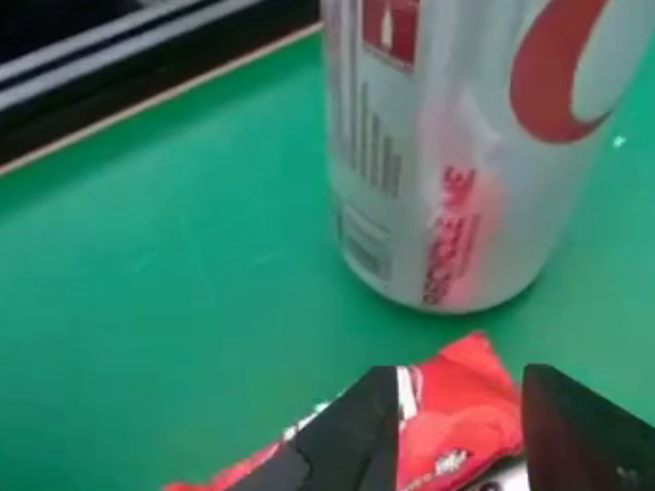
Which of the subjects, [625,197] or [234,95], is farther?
[234,95]

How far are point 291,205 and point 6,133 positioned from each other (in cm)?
9.4

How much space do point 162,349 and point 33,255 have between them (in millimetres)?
53

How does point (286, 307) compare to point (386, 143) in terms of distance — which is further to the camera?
point (286, 307)

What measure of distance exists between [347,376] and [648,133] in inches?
5.49

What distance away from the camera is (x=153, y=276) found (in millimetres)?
186

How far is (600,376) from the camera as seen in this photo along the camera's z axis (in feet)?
0.532

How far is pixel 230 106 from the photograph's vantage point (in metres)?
0.225

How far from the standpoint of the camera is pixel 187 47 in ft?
0.749

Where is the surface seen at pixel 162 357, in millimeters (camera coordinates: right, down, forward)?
(-44, 30, 171)

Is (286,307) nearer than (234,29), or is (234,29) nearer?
(286,307)

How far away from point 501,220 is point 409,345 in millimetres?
49

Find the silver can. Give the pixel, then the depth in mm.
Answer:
(482,108), 112 mm

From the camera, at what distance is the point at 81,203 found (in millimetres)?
202

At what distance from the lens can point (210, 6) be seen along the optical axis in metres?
0.235

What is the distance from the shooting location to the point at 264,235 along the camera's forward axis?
19.3 centimetres

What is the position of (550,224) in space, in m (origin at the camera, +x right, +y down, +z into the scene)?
(0.053, -0.005, 0.145)

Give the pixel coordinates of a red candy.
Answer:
[422, 455]

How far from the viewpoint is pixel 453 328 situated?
17.2 centimetres
